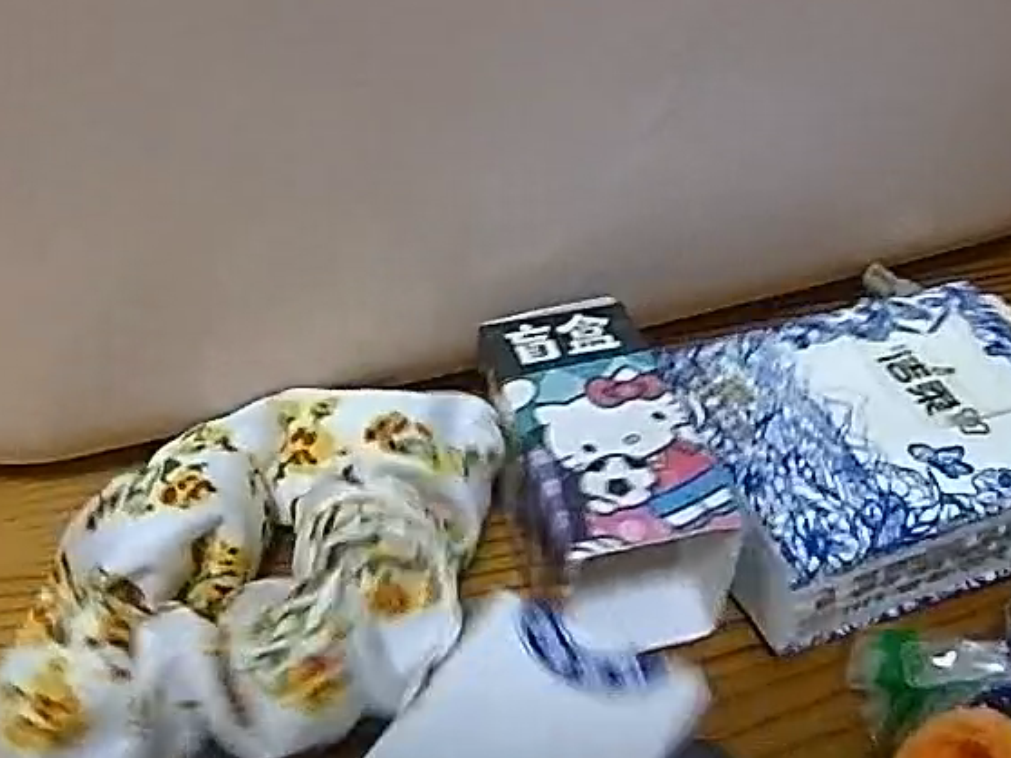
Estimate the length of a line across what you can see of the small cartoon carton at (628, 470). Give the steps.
Real size: about 2.8 cm
Edges: (514, 502), (711, 447)
Size in pixels = sqrt((711 - 514)^2 + (502 - 447)^2) = 205 px
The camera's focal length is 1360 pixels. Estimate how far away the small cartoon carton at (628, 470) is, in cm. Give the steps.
Depth = focal length * real size / size in pixels = 1360 * 2.8 / 205 = 18.6 cm
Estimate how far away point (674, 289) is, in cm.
22.4
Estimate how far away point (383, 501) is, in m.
0.172
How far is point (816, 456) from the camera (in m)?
0.186
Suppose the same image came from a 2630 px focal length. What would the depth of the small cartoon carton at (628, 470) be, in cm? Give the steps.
Depth = focal length * real size / size in pixels = 2630 * 2.8 / 205 = 35.9 cm
